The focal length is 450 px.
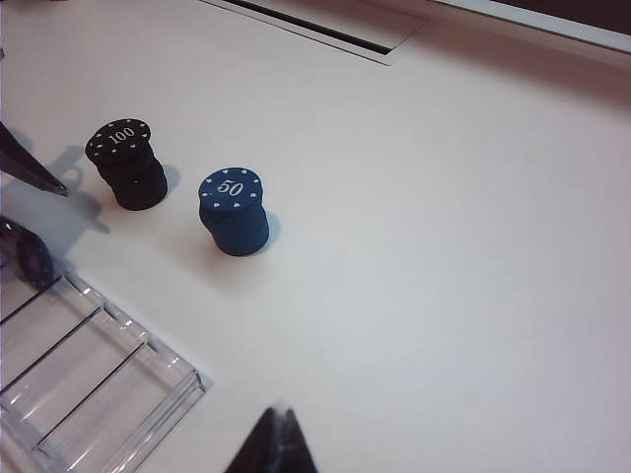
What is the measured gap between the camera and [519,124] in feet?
1.257

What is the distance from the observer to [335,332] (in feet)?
0.872

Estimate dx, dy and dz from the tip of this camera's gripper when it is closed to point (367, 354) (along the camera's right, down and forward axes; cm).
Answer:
(3.5, 3.1, 16.0)

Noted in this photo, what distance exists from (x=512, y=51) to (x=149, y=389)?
448 mm

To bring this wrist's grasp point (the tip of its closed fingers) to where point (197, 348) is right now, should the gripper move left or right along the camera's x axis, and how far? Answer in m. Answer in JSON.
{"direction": "left", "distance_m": 0.063}

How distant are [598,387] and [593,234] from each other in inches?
4.37

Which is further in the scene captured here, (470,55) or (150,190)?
(470,55)

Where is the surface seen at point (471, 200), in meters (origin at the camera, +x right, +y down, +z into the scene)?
(0.111, -0.025, 0.330)

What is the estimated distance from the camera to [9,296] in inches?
11.51

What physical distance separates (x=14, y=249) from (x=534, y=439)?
312 millimetres

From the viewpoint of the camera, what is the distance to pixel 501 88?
419 mm

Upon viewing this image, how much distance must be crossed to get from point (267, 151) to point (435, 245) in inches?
6.37

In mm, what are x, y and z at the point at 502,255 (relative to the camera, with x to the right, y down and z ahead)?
(120, 14, 297)

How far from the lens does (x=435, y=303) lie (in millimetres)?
276

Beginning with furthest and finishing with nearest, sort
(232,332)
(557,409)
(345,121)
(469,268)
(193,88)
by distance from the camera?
(193,88) → (345,121) → (469,268) → (232,332) → (557,409)

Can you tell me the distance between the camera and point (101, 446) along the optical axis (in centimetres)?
23.0

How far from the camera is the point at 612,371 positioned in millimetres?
244

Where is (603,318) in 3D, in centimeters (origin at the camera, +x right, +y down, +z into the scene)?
(16.6, 4.9, 26.5)

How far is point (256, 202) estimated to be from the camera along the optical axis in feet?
0.888

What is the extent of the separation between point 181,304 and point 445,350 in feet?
0.532

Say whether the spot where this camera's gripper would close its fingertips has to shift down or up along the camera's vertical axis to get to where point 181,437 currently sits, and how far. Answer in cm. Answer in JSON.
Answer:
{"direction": "down", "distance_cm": 6.7}

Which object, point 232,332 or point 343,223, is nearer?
point 232,332

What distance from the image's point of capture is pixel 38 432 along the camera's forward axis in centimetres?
23.6

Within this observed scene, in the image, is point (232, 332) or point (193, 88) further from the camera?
point (193, 88)

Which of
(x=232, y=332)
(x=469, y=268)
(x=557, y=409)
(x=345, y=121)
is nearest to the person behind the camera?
(x=557, y=409)

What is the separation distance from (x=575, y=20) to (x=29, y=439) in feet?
1.847

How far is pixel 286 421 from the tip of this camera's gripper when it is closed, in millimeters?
152
